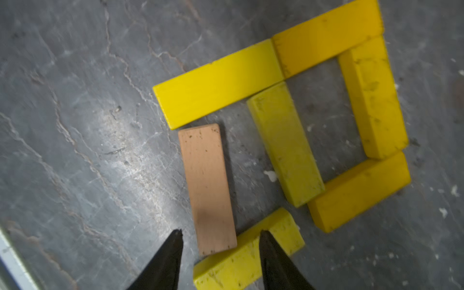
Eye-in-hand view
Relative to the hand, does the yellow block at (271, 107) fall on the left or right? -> Right
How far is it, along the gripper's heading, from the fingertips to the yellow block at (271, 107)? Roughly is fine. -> 5 cm
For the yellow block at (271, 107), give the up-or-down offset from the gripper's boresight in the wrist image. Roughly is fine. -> Up 6 cm
